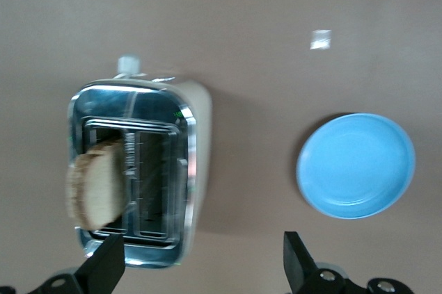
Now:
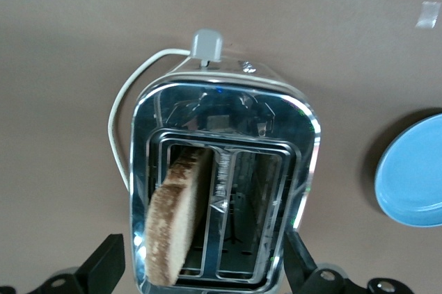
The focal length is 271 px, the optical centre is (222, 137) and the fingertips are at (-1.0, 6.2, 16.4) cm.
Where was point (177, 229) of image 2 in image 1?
[92, 182]
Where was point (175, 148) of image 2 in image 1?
[105, 133]
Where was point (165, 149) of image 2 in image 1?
[91, 130]
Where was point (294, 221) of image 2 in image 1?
[186, 185]
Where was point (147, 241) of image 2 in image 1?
[70, 188]
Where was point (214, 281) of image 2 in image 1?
[136, 239]
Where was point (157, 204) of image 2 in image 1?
[77, 163]
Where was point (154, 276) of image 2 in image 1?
[76, 217]
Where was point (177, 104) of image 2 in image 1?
[95, 99]
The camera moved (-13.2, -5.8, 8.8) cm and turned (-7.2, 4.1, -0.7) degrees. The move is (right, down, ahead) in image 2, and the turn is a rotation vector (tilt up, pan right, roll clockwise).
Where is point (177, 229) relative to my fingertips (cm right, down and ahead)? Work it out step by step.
Match in image 1: (92, 182)
Lens distortion: small
Without the rotation = (92, 182) rotated by (7.2, -4.1, 0.7) degrees = (69, 147)
Shift in x = 69 - 177 = -108 px
Pixels from centre = 69 - 222 = -153 px
Depth = (focal length * move right - pixels from centre * move ahead) / shift = (271 * (-13.2) - (-153) * 8.8) / (-108) = (-3577.2 - (-1346.4)) / (-108) = -2230.8 / (-108) = 20.7 cm
Right of the camera = (x - centre x) * depth / focal length = (177 - 222) * 20.7 / 271 = -3.4 cm
Down from the camera = (y - centre y) * depth / focal length = (229 - 137) * 20.7 / 271 = 7.0 cm
From the fingertips = (right, down, depth) - fingertips = (-3.4, 7.0, 20.7) - (-1.0, 6.2, 16.4) = (-2.4, 0.8, 4.3) cm
Would closing now pinch that exact spot? no
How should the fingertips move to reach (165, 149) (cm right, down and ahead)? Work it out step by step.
Match in image 1: (91, 130)
Lens distortion: small
Without the rotation = (91, 130) rotated by (7.2, -4.1, 0.7) degrees = (65, 93)
Shift in x = 65 - 165 = -100 px
Pixels from centre = 65 - 222 = -157 px
Depth = (focal length * move right - pixels from centre * move ahead) / shift = (271 * (-13.2) - (-157) * 8.8) / (-100) = (-3577.2 - (-1381.6)) / (-100) = -2195.6 / (-100) = 22.0 cm
Right of the camera = (x - centre x) * depth / focal length = (165 - 222) * 22.0 / 271 = -4.6 cm
Down from the camera = (y - centre y) * depth / focal length = (149 - 137) * 22.0 / 271 = 1.0 cm
From the fingertips = (right, down, depth) - fingertips = (-4.6, 1.0, 22.0) - (-1.0, 6.2, 16.4) = (-3.6, -5.2, 5.6) cm
Would closing now pinch that exact spot? no
